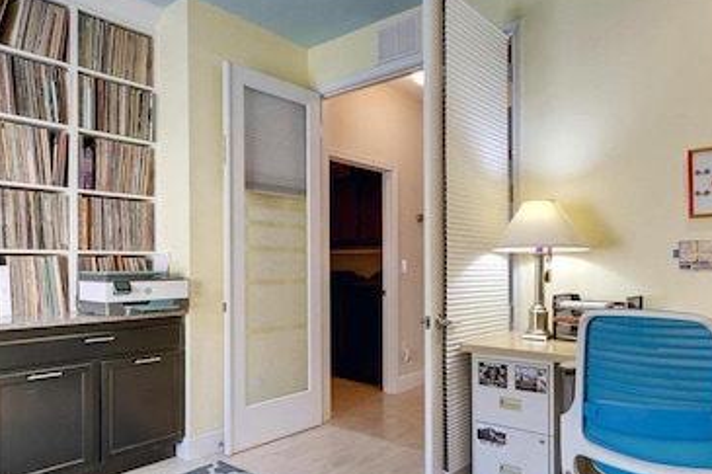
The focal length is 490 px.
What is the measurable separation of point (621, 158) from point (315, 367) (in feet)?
7.75

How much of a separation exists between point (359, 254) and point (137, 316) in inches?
110

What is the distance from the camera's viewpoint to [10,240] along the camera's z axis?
2.70 m

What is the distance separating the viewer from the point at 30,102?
282 centimetres

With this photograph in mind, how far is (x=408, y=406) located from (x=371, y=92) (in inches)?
109

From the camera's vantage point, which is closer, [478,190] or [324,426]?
[478,190]

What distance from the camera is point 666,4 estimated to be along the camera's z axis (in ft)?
7.32

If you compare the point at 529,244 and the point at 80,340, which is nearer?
the point at 529,244

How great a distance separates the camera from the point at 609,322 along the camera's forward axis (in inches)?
56.5

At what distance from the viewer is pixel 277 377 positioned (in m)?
3.28

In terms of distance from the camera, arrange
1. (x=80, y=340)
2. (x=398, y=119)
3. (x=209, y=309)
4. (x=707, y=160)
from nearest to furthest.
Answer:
(x=707, y=160) → (x=80, y=340) → (x=209, y=309) → (x=398, y=119)

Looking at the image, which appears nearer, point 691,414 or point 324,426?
point 691,414

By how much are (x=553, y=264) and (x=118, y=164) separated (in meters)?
2.61

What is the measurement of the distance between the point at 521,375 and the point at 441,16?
1.59 m

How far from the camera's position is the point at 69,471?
2.50 meters

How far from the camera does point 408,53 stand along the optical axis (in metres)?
3.16

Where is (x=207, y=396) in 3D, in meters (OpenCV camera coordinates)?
(-0.90, 1.00, 3.05)

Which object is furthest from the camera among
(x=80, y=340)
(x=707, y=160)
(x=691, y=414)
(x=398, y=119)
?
(x=398, y=119)

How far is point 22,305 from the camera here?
2717 mm

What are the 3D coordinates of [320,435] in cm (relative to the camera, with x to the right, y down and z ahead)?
(-23, 136, 329)

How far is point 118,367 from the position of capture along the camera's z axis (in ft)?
8.90

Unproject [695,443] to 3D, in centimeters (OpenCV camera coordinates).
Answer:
(95, 58, 128)

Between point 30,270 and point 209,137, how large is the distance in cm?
123
